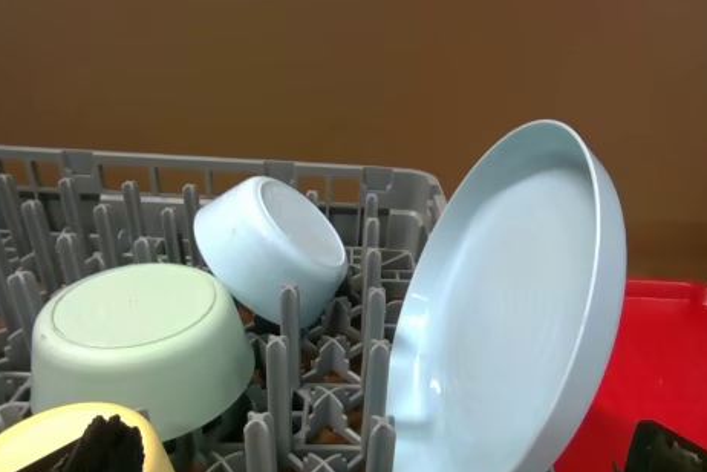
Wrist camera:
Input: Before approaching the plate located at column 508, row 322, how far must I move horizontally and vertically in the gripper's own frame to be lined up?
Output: The gripper should go 61 millimeters to the right and 57 millimeters down.
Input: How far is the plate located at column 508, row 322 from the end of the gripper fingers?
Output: I estimate 161 millimeters.
